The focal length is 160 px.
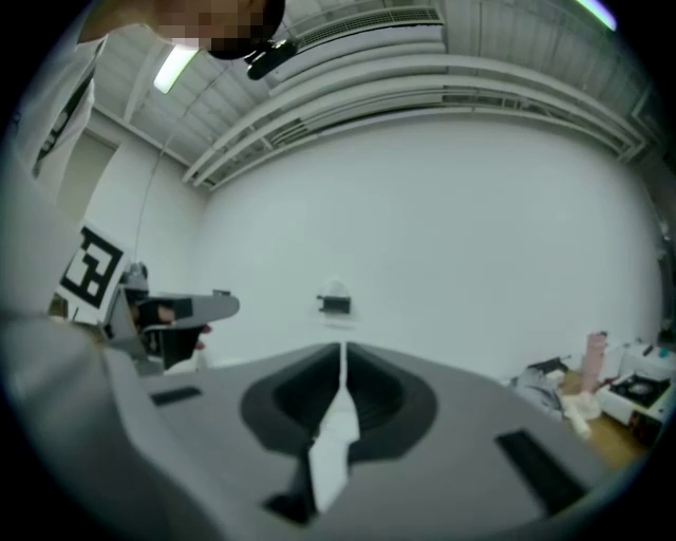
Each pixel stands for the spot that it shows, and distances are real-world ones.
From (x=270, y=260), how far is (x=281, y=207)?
0.460m

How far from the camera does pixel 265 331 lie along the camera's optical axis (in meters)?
1.049

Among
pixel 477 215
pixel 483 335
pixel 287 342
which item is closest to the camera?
pixel 483 335

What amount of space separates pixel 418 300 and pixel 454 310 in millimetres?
188

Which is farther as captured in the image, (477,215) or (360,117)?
(360,117)

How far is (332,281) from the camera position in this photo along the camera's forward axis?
859 mm

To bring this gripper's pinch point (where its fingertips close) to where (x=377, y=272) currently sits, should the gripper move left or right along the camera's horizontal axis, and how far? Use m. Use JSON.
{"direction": "right", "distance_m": 0.204}

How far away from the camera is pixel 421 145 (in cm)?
91.1

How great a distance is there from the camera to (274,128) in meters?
1.115

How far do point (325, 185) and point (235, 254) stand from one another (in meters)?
1.061

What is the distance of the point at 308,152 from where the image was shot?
130.0 cm

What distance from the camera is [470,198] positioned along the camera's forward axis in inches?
28.93

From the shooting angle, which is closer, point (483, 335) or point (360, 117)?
point (483, 335)

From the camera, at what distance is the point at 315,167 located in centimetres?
121.7

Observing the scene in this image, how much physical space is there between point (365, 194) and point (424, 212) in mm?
384

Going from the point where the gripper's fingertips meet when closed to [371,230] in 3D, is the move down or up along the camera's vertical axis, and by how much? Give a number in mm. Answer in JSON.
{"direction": "up", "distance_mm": 259}

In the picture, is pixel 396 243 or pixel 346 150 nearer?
pixel 396 243

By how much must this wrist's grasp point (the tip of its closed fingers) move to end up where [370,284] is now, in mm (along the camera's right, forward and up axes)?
(164, 748, -51)

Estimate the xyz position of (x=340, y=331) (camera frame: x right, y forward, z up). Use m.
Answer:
(-0.005, 0.860, -0.371)

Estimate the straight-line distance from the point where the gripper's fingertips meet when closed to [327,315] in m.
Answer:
0.838

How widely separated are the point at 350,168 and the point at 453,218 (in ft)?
2.606

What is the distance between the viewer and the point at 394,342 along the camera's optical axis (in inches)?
29.32

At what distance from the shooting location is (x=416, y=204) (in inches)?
33.46

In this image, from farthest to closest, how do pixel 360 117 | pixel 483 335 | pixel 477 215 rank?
pixel 360 117
pixel 477 215
pixel 483 335

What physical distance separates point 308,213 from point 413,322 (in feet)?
3.201

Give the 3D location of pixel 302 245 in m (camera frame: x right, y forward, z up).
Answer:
(-0.269, 1.076, 0.139)

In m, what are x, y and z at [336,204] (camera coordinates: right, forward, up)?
(-0.035, 1.048, 0.421)
